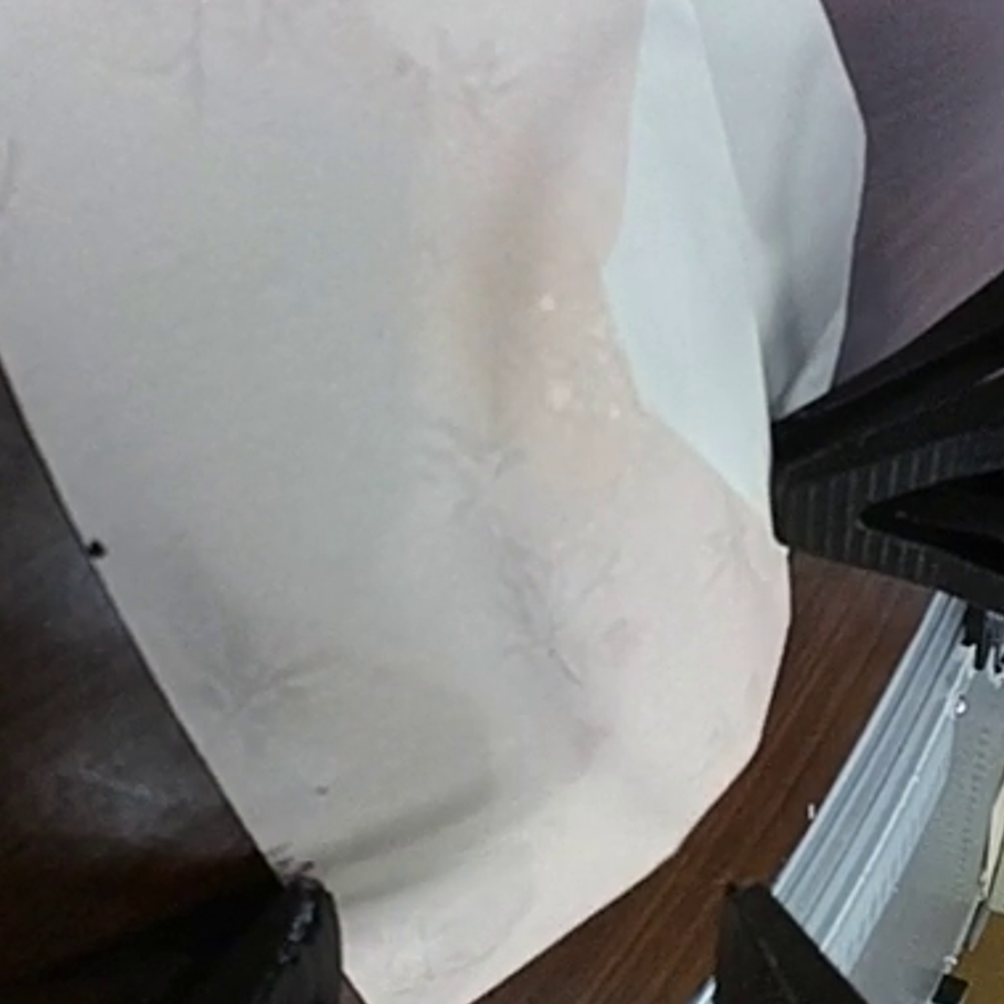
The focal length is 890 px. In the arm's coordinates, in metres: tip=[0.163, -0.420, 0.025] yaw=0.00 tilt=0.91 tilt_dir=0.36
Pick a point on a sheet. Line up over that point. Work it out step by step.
Sheet: at (393, 157)
Spot straight below the gripper: (410, 865)
Error right in the image ≈ -0.003 m
Error up in the image ≈ 0.085 m
Image right, in the arm's axes = (cos(yaw), sin(yaw)) = (cos(0.00), sin(0.00)) = (1.000, 0.000)
Image up, in the arm's axes = (-sin(yaw), cos(yaw)) = (0.000, 1.000)
Move = error right · image right + error up · image up = -0.003 · (1.000, 0.000) + 0.085 · (0.000, 1.000) = (-0.003, 0.085) m
New position = tip + move = (0.163, -0.420) + (-0.003, 0.085) = (0.160, -0.335) m
Length of the move = √((-0.003)² + 0.085²) = 0.085 m
Lined up before the move (within 0.02 m)? 0.085 ≥ 0.02, so no
